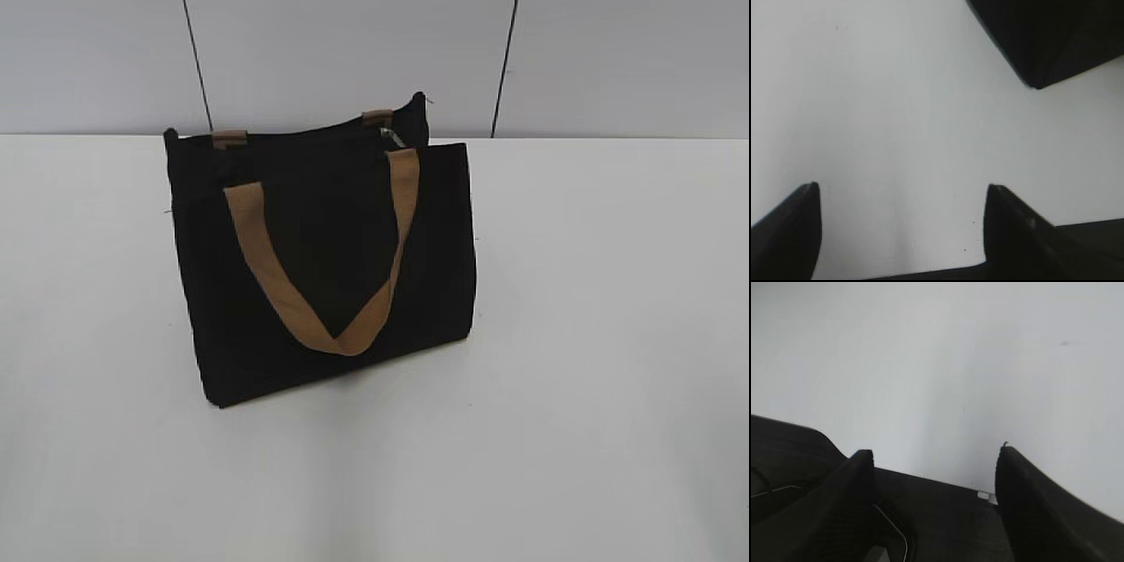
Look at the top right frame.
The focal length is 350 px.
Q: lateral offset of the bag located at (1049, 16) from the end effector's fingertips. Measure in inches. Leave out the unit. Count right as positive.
+5.5
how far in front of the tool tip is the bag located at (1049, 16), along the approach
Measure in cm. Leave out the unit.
24.0
